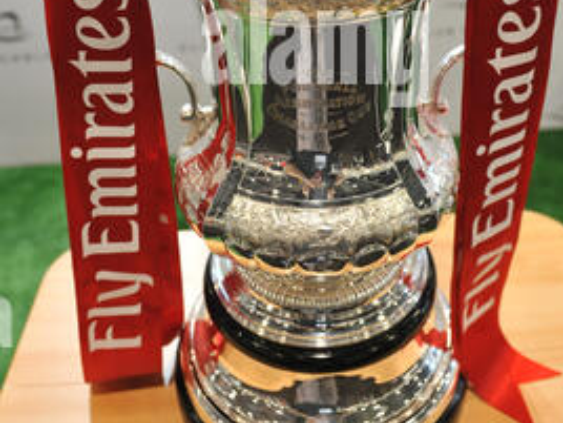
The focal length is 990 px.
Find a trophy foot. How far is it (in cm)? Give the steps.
Location: (320, 403)
Endpoints: (183, 411), (463, 392)
Size in the image = √((463 − 183)² + (411 − 392)²) = 281 px
Real size ≈ 20.5 cm
Depth = focal length × real size ÷ size in the image = 990 × 20.5 ÷ 281 = 72.2 cm
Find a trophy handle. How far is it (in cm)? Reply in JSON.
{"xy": [459, 51], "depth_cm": 74.2}
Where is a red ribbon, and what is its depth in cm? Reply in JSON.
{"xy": [503, 118], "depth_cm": 72.8}
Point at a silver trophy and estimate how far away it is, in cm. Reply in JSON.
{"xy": [316, 125], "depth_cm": 68.0}
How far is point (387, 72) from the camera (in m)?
0.683
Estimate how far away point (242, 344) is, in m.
0.744
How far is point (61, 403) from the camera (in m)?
0.780
